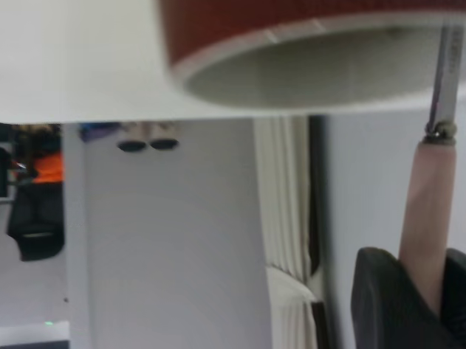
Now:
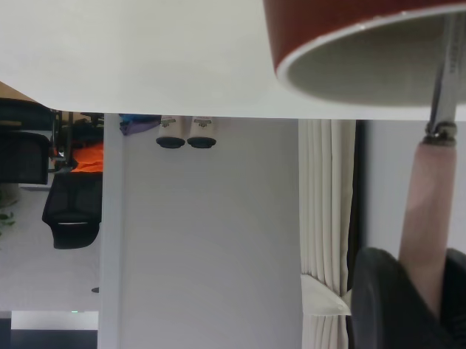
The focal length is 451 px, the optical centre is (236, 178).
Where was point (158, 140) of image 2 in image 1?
[119, 145]
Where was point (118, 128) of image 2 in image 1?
[77, 136]
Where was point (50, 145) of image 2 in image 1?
[9, 157]
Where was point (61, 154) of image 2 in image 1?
[21, 165]
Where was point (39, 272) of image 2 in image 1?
[7, 288]
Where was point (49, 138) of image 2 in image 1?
[6, 149]
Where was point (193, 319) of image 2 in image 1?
[168, 321]
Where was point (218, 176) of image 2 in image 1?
[182, 176]
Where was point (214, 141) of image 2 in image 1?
[176, 142]
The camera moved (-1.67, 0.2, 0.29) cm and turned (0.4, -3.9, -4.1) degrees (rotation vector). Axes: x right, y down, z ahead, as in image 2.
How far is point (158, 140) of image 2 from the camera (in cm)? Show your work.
Same point in image 1: (119, 145)
Lens distortion: small
With the camera's turn undone = (119, 145) rotated by (-0.4, 3.9, 4.1) degrees = (154, 142)
Parallax in x = 154 - 158 = -4 px, too small to triangulate
Depth by eye ≈ 159.4 cm
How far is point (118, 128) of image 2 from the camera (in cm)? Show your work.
Same point in image 1: (77, 136)
Lens distortion: small
With the camera's turn undone = (77, 136) rotated by (-0.4, 3.9, 4.1) degrees = (114, 130)
Parallax in x = 114 - 118 = -4 px, too small to triangulate
Depth by eye ≈ 164.8 cm
